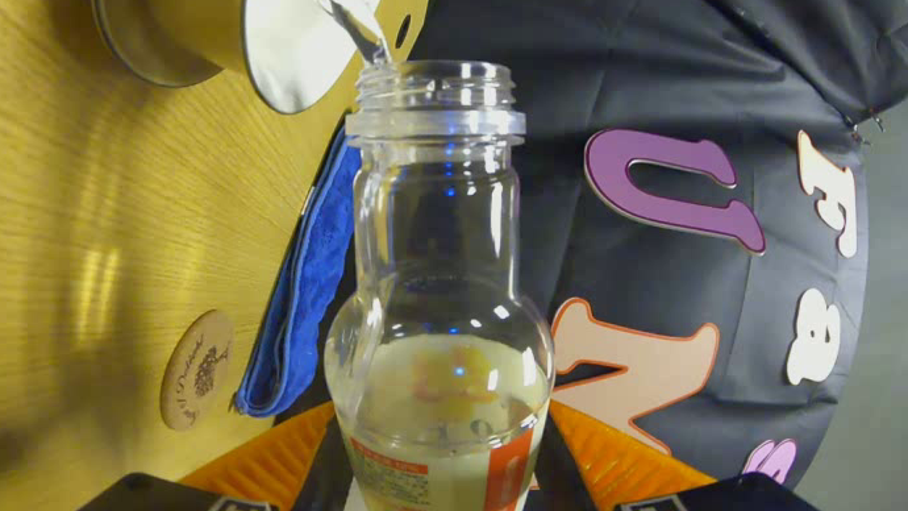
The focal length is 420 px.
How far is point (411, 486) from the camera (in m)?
0.079
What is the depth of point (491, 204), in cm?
8.2
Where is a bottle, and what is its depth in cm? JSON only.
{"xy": [438, 312], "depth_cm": 8.2}
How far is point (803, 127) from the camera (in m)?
0.803
